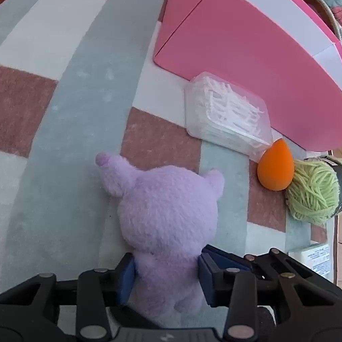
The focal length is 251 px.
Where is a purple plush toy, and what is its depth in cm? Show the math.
Pixel: (165, 208)
Opposite edges: (138, 311), (161, 166)
Apparent span = √((161 − 138)² + (311 − 166)²) = 147 px
Actual span ≈ 9.0 cm
Distance from the camera = focal length × actual span ÷ apparent span = 251 × 9.0 ÷ 147 = 15.4 cm
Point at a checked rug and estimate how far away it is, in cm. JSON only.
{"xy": [5, 104], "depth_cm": 14.4}
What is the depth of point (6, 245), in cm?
13.2
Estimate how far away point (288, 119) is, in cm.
26.5
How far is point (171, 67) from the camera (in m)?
0.215
